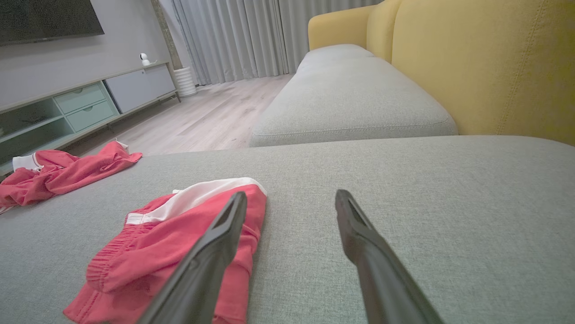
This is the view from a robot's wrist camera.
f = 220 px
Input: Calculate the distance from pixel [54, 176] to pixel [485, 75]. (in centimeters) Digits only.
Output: 91.8
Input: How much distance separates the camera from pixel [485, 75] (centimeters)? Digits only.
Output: 47.0
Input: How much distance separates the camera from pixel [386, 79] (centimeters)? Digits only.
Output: 78.5
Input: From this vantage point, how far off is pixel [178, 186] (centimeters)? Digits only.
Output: 34.5
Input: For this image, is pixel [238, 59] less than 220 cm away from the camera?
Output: no
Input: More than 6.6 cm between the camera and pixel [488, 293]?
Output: yes
